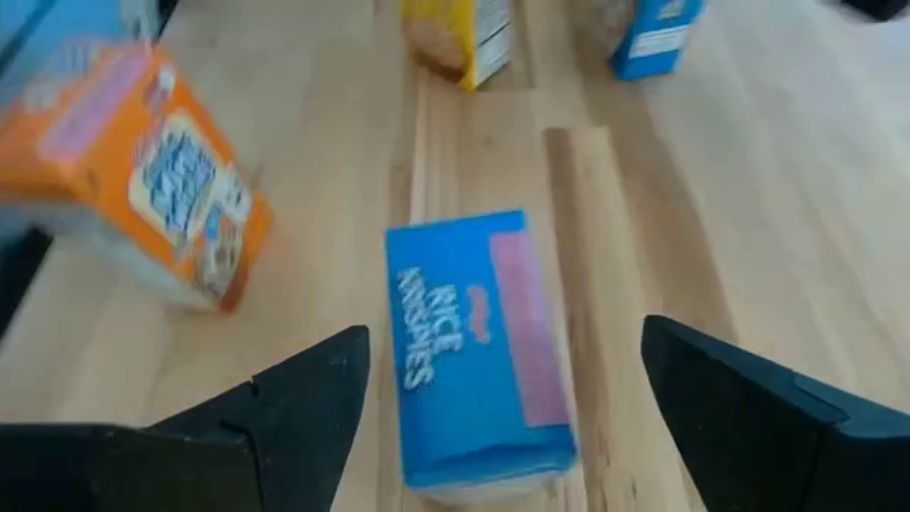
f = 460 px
| alignment offset from the gripper axis to the blue carton near (646, 56) | Right: 11.6 cm and up: 7.5 cm. |
| in-plane offset from the tool axis to the orange box near (118, 165) | Left: 14.4 cm and up: 2.7 cm. |
| gripper-frame up/down to the blue cereal box near (488, 438) | Down: 2.0 cm. |
| side shift to align with the blue cereal box near (488, 438) | Left: 0.5 cm. |
| the blue carton near (646, 56) offset from the jaw tips along pointing direction | 25.4 cm. |
